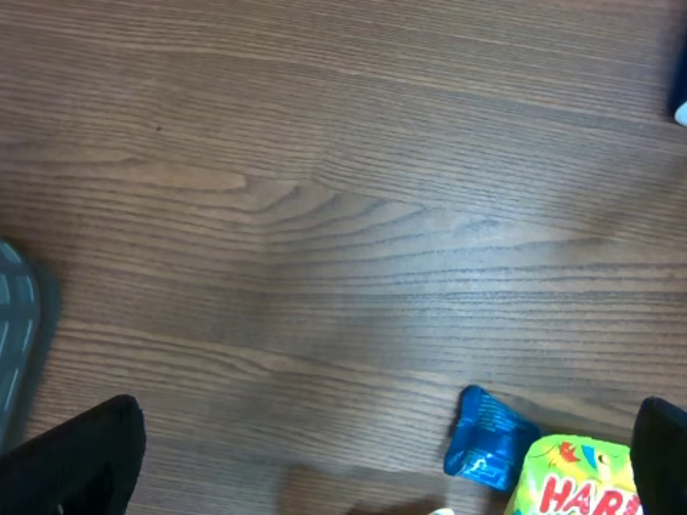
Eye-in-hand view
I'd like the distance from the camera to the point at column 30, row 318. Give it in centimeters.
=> 30.0
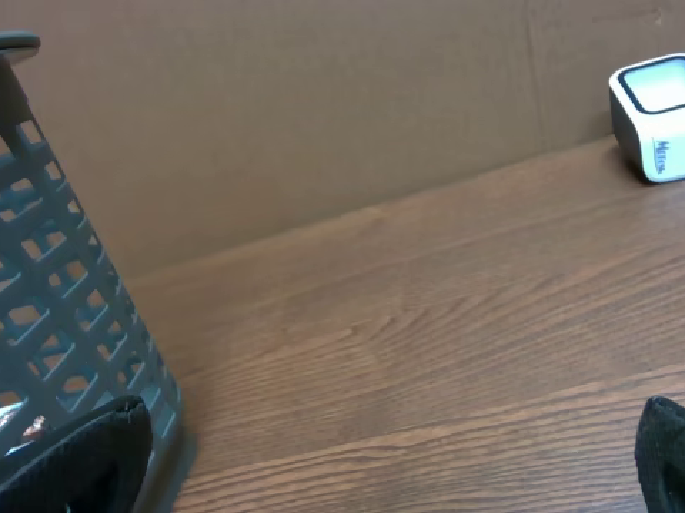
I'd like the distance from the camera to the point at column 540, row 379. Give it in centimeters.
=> 29.0
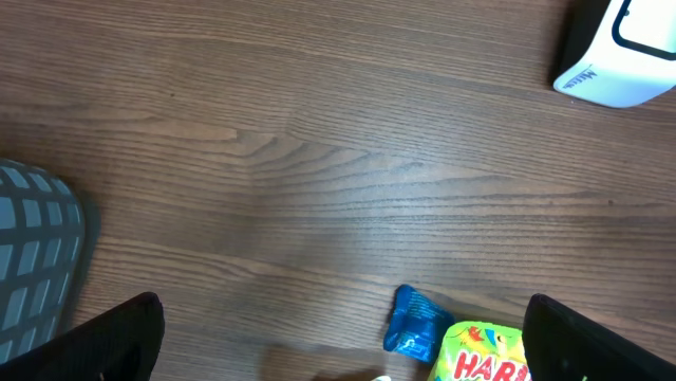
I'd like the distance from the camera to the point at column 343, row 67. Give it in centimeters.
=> 34.8
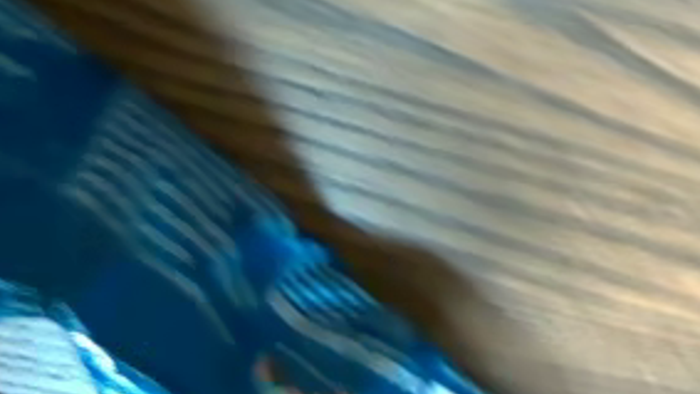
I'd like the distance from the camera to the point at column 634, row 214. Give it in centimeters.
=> 15.4
